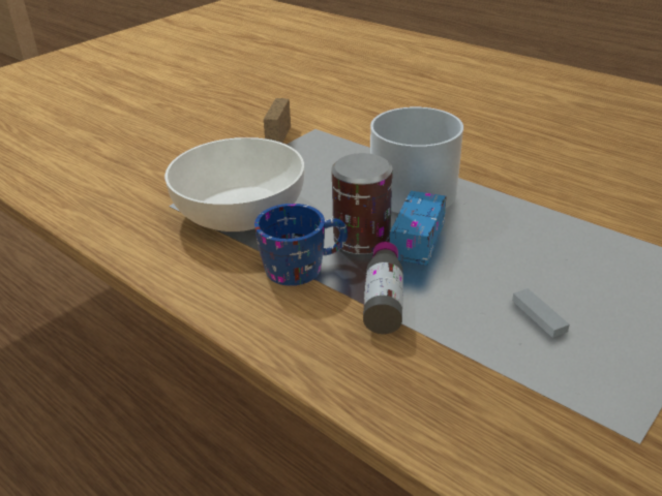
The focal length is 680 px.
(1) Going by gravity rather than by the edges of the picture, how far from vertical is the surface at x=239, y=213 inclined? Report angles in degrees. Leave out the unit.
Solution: 7
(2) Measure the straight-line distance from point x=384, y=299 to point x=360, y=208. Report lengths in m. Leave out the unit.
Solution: 0.14
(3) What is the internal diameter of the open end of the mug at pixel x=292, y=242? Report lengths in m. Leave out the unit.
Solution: 0.07
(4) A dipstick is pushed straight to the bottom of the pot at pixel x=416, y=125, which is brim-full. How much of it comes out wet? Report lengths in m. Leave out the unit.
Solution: 0.10
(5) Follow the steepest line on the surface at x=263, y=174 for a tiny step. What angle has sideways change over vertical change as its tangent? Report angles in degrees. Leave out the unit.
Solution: 43
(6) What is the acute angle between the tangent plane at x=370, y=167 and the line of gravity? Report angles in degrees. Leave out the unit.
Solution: 90
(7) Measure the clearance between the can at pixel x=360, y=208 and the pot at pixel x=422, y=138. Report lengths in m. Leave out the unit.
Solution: 0.04
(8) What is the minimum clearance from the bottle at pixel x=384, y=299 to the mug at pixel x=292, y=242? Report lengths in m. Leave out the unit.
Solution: 0.04
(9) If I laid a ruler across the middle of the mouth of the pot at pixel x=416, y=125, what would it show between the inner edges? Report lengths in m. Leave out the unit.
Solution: 0.12
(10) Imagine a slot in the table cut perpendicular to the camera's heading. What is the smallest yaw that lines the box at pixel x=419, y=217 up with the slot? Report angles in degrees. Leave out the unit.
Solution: 70
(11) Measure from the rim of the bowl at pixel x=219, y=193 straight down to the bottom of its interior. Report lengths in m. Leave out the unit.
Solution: 0.06
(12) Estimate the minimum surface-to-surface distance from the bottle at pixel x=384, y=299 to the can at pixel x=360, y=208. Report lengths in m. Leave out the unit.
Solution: 0.02
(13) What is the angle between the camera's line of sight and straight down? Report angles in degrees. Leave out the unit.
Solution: 55
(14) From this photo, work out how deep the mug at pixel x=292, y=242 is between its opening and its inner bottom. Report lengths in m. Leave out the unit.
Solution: 0.07
